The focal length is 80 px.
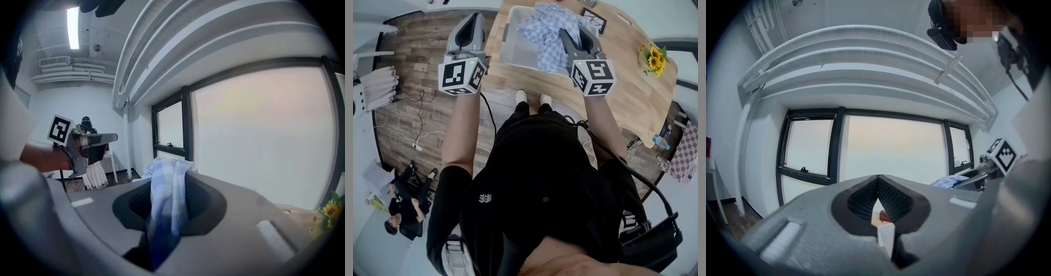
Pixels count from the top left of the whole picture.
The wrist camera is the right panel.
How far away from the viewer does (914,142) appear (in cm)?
105.7

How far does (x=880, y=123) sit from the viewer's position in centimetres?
105.9

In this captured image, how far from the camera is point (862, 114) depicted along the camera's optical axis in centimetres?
102.4

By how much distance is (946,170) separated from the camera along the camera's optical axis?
3.398 ft

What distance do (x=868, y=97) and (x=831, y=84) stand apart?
0.465 m

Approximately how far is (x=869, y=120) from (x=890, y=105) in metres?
0.323

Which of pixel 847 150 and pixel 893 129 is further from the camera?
pixel 893 129

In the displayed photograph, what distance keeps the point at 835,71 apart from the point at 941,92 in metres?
1.301

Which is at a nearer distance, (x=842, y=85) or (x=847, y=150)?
(x=842, y=85)

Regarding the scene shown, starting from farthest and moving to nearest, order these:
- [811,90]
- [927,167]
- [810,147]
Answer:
[927,167] > [810,147] > [811,90]

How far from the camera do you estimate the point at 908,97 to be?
0.813 m

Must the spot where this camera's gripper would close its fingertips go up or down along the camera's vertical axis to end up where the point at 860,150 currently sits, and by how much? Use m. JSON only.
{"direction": "down", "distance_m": 0.107}

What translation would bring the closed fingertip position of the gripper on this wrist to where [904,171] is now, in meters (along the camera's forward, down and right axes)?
(0.840, 0.381, 0.325)

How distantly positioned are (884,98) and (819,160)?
1.012m

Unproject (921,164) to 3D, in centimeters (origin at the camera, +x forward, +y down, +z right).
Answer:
(100.3, 36.9, 59.8)

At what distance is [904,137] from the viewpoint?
1057 mm

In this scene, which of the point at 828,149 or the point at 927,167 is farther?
the point at 927,167

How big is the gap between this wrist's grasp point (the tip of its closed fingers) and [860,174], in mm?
882

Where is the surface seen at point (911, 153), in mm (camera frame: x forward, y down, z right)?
(1018, 214, 443)

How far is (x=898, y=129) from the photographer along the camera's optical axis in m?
1.073

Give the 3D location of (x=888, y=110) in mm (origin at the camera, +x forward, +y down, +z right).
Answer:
(1019, -350, 142)

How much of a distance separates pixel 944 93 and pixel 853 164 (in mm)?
1518

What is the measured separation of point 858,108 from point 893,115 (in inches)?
17.94

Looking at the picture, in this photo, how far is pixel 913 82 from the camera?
0.795 metres

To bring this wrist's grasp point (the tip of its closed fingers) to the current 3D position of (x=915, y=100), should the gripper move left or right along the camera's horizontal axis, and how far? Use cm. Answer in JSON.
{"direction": "right", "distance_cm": 40.7}

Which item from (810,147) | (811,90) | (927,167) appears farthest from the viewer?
(927,167)

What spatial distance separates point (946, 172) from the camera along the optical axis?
1027mm
